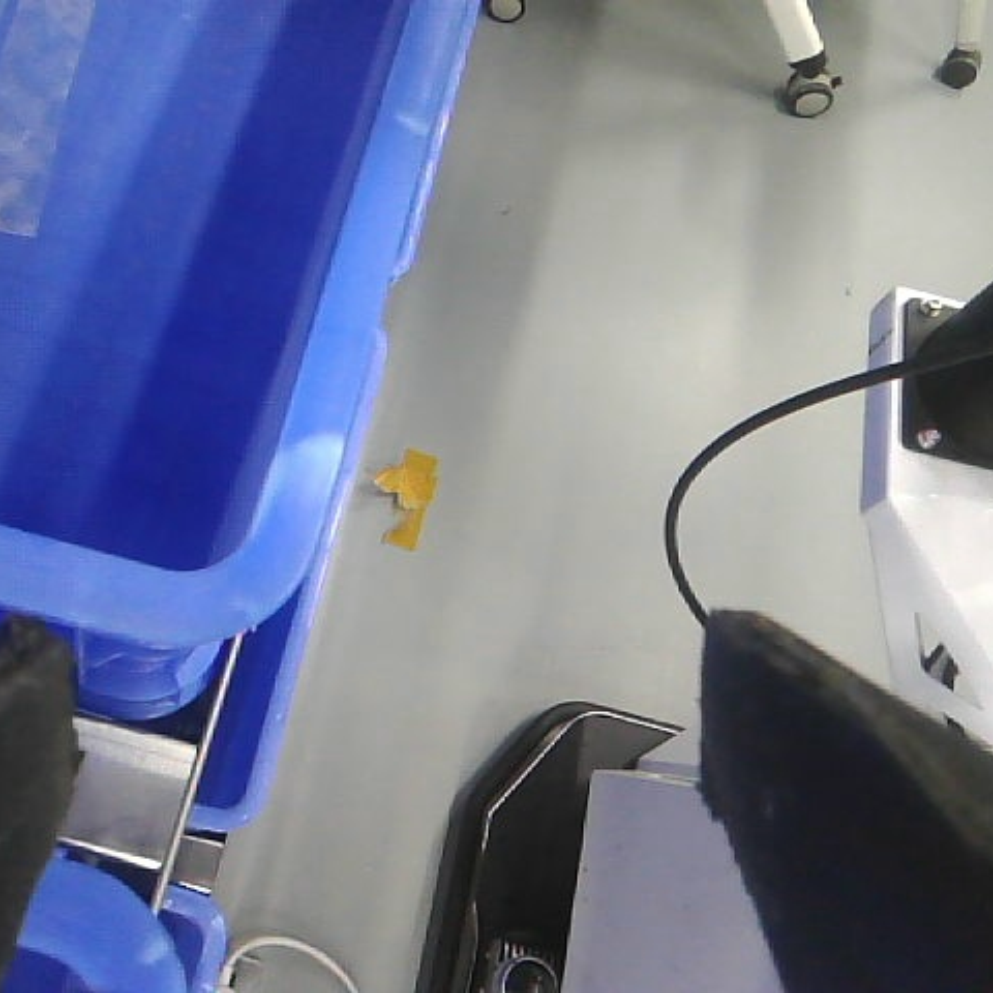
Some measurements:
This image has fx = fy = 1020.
Looking at the image, does the blue crate located at <129, 311> sit to the right of the end effector? Nope.
How far is the blue crate located at <129, 311> beyond where the jaws currently end, along the gripper axis? 302 mm.
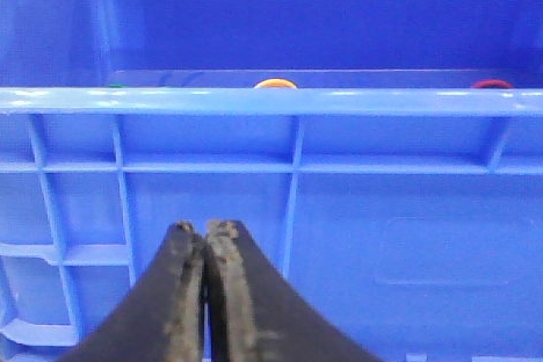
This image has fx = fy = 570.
How far is the source crate located at <178, 100> beyond where the jaws currently end, along the gripper axis? 87 mm.
